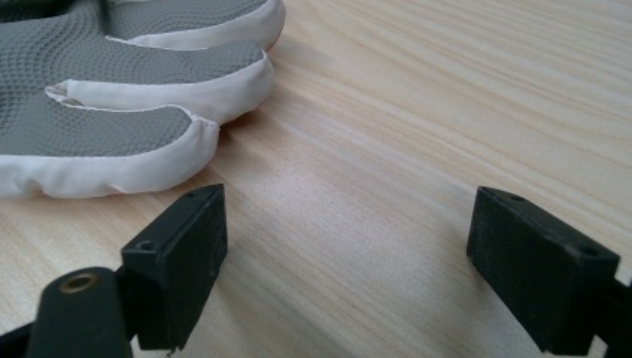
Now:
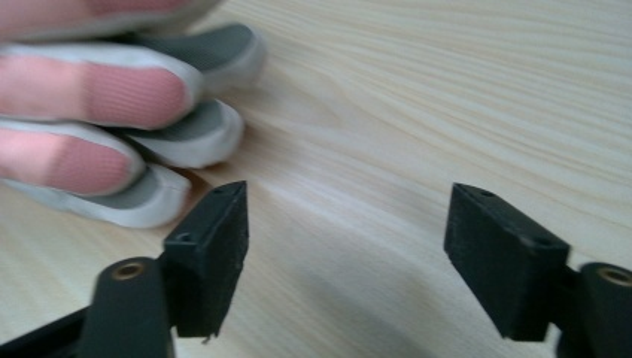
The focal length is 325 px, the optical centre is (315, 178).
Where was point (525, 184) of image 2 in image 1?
[501, 111]
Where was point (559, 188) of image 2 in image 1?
[536, 118]
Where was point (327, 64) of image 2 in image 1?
out of view
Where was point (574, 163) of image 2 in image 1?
[553, 95]
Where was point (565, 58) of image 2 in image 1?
out of view
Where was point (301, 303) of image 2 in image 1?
[247, 214]
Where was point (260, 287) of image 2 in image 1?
hidden
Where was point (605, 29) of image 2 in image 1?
out of view
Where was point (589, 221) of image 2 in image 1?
[563, 150]
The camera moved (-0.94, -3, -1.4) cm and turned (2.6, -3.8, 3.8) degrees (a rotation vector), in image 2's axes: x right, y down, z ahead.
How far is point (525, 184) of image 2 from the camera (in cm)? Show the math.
In image 1: (501, 111)
Lens distortion: small
Corrected for the turn = (501, 111) rotated by (-2.6, 3.8, -3.8) degrees = (524, 111)
Parallax in y = 111 - 184 = -73 px
Pixels from centre = 111 - 178 = -67 px
Depth = (focal length × move down - pixels from centre × move ahead) / parallax = (325 × (-3) - (-67) × (-1.4)) / (-73) = (-975 - 93.8) / (-73) = -1068.8 / (-73) = 14.6 cm
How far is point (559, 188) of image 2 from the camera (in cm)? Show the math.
In image 1: (536, 118)
Lens distortion: small
Corrected for the turn = (536, 118) rotated by (-2.6, 3.8, -3.8) degrees = (563, 115)
Parallax in y = 115 - 188 = -73 px
Pixels from centre = 115 - 178 = -63 px
Depth = (focal length × move down - pixels from centre × move ahead) / parallax = (325 × (-3) - (-63) × (-1.4)) / (-73) = (-975 - 88.2) / (-73) = -1063.2 / (-73) = 14.6 cm
